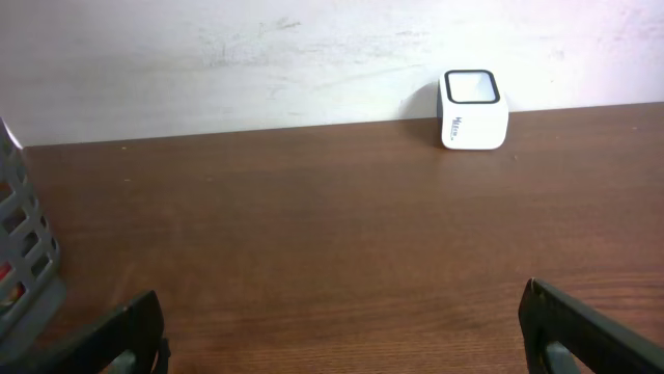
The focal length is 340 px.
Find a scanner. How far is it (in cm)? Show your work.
Location: (474, 109)
Edges: (441, 109), (507, 109)
Size in the image = 507 - 441 = 66 px
Actual size ~ 9.2 cm
Distance = focal length * actual size / size in the image = 340 * 9.2 / 66 = 47.4 cm
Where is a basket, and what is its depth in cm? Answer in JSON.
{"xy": [25, 264], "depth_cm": 24.5}
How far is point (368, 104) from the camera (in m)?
0.603
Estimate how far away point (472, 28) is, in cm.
53.9
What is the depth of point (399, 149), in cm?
52.2
